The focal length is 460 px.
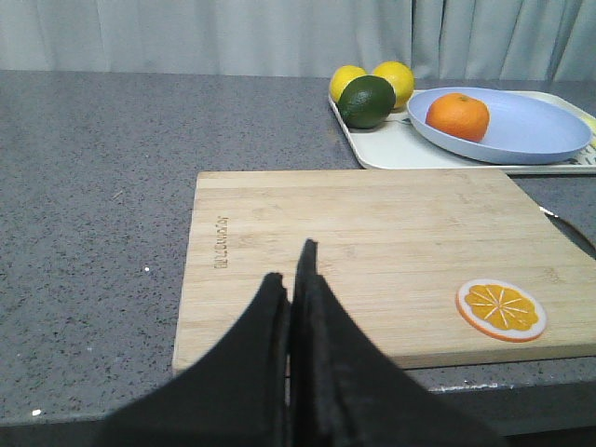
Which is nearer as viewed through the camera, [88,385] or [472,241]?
[88,385]

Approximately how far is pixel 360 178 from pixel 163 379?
277 mm

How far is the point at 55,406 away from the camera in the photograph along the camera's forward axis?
0.852ft

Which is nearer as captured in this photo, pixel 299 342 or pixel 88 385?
pixel 299 342

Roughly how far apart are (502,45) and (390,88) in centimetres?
36.5

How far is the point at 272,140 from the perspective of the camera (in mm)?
582

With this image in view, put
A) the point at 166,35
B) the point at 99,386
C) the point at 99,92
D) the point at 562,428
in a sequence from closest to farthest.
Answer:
1. the point at 99,386
2. the point at 562,428
3. the point at 99,92
4. the point at 166,35

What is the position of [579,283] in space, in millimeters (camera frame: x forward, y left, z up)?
(351, -214, -61)

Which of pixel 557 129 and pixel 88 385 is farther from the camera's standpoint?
pixel 557 129

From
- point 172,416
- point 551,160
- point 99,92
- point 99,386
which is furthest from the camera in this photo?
point 99,92

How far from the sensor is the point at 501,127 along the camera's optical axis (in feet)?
2.150

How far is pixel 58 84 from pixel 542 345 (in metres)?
0.729

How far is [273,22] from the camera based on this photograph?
0.765 meters

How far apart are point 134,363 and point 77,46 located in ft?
2.077

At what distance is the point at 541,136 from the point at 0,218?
0.642m

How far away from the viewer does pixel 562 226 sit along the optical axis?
44.2 cm

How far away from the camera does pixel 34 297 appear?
0.330 meters

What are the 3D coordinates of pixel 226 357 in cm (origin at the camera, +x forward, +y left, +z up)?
(7.8, 1.2, -2.6)

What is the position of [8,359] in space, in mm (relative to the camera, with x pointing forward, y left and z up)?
(284, 179, -97)

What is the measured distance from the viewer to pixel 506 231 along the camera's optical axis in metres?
0.406

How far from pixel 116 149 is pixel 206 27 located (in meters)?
0.321

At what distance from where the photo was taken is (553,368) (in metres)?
0.300

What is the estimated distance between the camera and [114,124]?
596 millimetres
